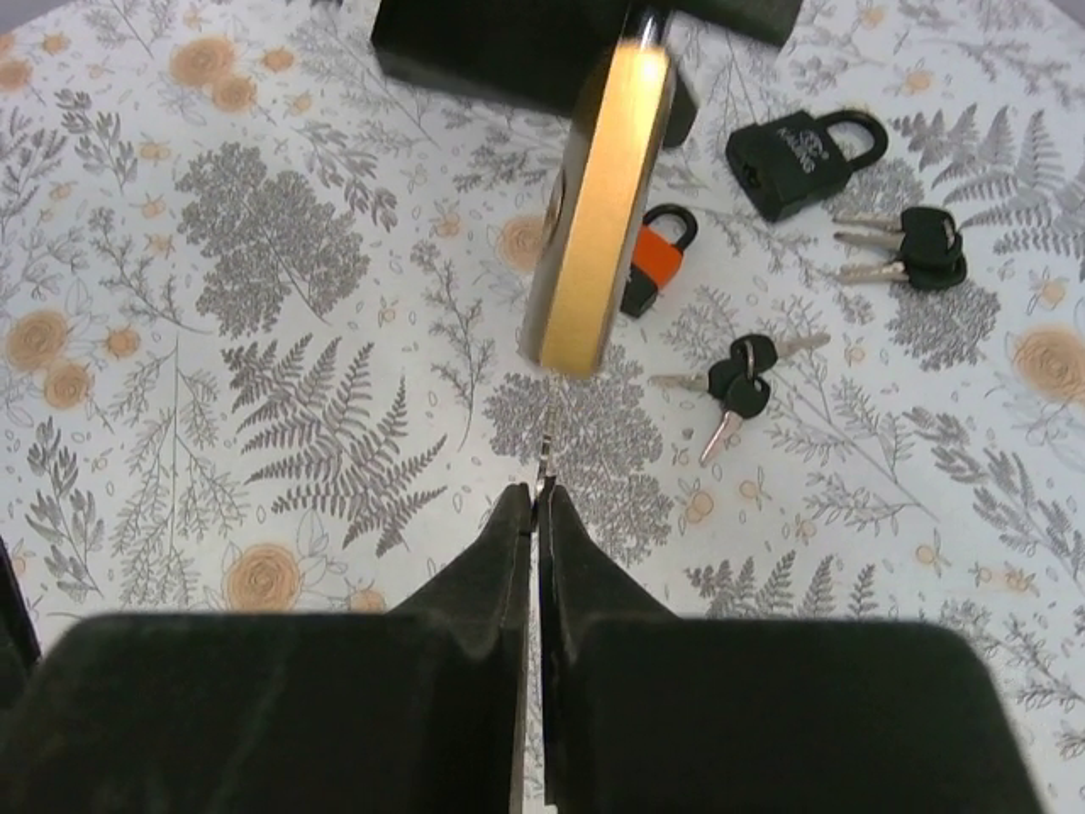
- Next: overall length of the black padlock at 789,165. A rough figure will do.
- roughly 9 centimeters
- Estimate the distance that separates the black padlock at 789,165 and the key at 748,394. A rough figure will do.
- roughly 13 centimeters
